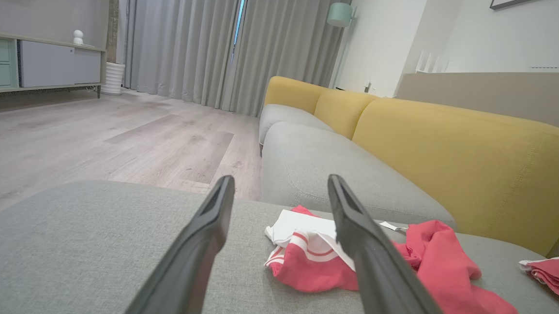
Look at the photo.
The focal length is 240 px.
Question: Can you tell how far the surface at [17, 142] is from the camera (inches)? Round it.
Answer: 45 in

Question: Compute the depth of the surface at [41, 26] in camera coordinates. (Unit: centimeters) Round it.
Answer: 191 cm

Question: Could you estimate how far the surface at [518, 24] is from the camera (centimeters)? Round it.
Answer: 124 cm

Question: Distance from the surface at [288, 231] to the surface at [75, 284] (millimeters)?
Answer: 218 mm

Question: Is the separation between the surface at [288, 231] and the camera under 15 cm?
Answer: No

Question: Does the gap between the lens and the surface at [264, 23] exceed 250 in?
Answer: No

